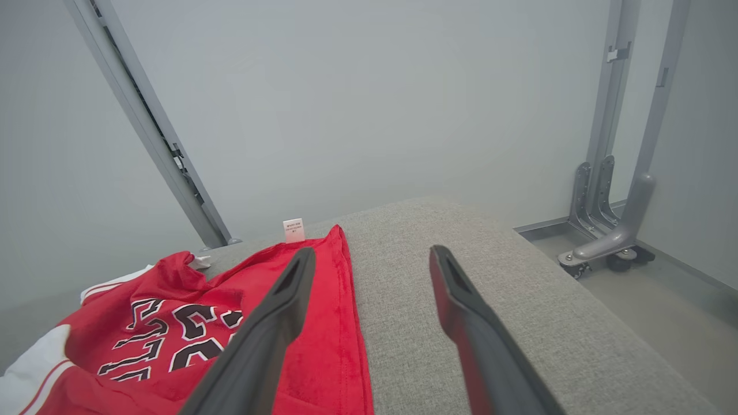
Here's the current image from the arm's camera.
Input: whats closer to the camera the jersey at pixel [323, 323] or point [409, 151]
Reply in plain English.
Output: Going with the jersey at pixel [323, 323].
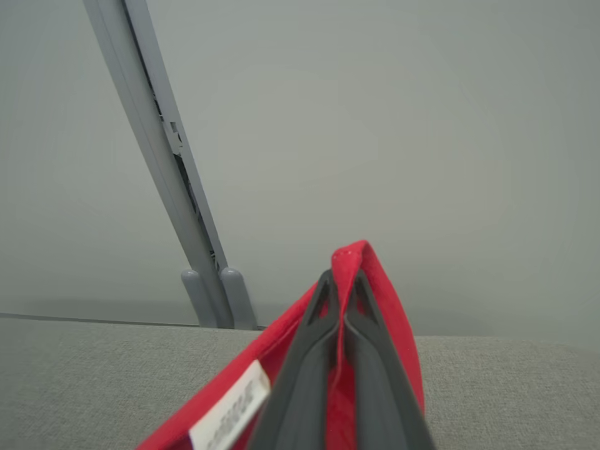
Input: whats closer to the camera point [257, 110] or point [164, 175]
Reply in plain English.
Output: Going with point [257, 110].
